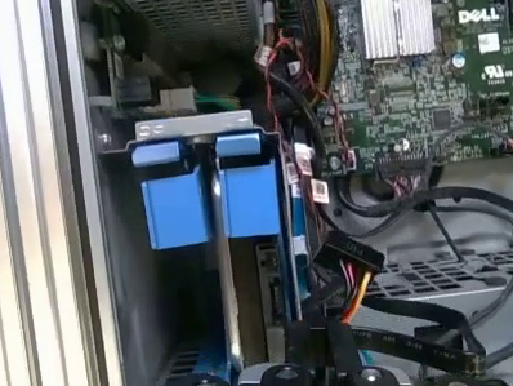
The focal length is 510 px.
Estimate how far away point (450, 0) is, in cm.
32.4
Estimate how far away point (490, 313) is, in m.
0.253
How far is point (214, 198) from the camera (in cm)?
20.3
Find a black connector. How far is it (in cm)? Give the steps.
Position in the image: (338, 248)
Opposite edges: (323, 245), (377, 272)
Size in the image = √((377 - 323)² + (272 - 245)²) = 60 px
True size ≈ 2.2 cm
Distance = focal length × true size / size in the image = 510 × 2.2 / 60 = 18.7 cm
